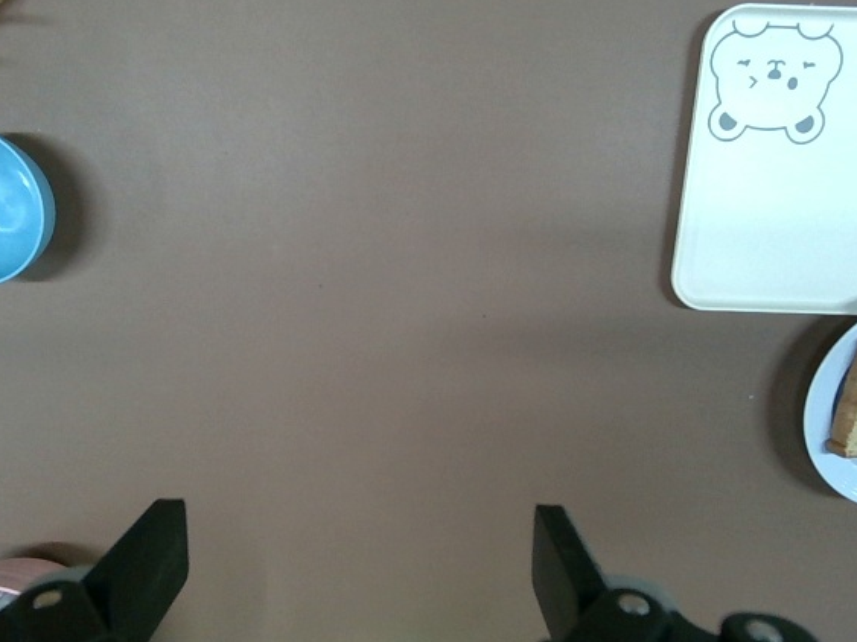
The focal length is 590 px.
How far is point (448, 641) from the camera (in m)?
0.63
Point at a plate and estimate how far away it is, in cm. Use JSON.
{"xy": [856, 478], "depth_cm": 56.6}
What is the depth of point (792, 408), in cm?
58.0
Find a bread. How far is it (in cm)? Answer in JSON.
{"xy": [856, 428], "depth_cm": 52.8}
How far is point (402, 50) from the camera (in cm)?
50.7
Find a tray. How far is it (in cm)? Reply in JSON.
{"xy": [778, 235], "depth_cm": 54.3}
